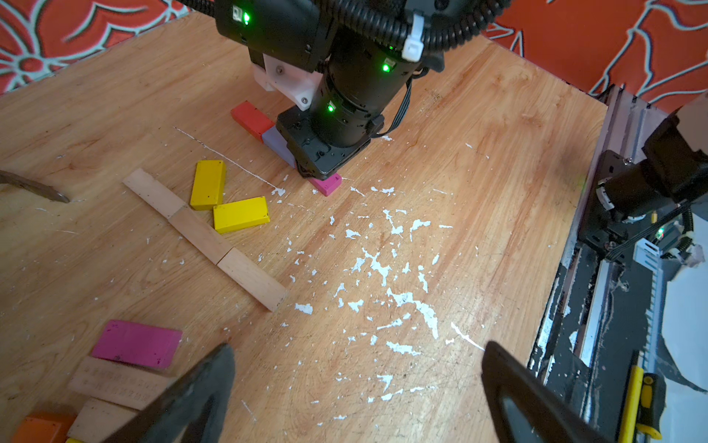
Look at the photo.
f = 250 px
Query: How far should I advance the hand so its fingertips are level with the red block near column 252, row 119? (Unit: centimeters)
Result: 30.7
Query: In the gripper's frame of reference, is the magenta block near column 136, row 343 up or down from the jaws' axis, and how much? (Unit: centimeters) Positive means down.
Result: +11.1
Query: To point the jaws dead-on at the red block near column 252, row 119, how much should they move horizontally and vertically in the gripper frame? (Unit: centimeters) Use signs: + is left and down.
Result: [+15.0, -4.2]
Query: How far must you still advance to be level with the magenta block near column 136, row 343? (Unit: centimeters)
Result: 8.8
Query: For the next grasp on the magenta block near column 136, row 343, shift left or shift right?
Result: left
